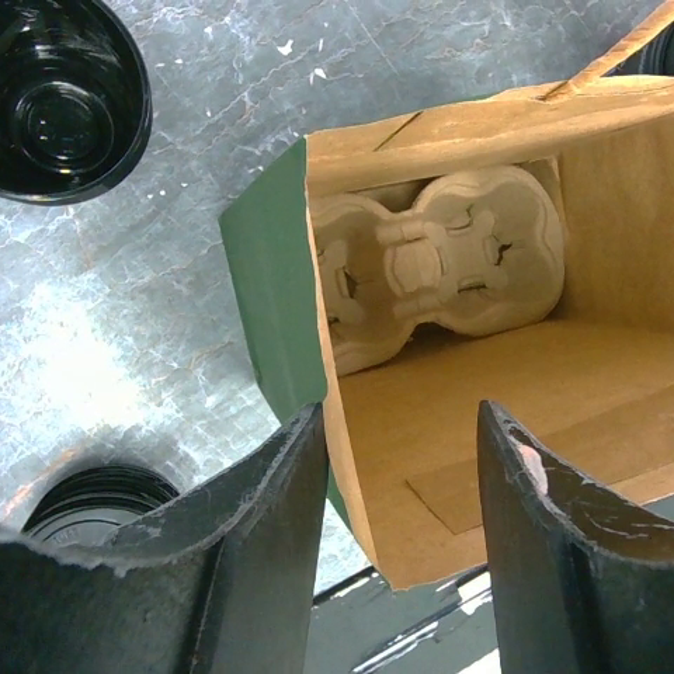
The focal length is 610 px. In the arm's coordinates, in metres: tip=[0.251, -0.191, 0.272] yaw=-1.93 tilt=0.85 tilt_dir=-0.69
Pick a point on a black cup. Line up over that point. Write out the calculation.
Black cup: pixel (16, 73)
Where the gripper would land: (264, 332)
Offset right in the picture ≈ -0.122 m
Offset up in the picture ≈ 0.135 m
Picture right, in the arm's axes = (cos(yaw), sin(yaw)) = (cos(-1.93), sin(-1.93)) = (-0.352, -0.936)
Picture up, in the arm's axes = (-sin(yaw), cos(yaw)) = (0.936, -0.352)
Move = offset right * picture right + offset up * picture up = -0.122 * (-0.352, -0.936) + 0.135 * (0.936, -0.352) = (0.169, 0.067) m
Target = tip + move = (0.251, -0.191) + (0.169, 0.067) = (0.420, -0.124) m
Distance to move = sqrt(0.169^2 + 0.067^2) = 0.182 m
Lined up before moving (within 0.02 m)? 0.182 >= 0.02, so no
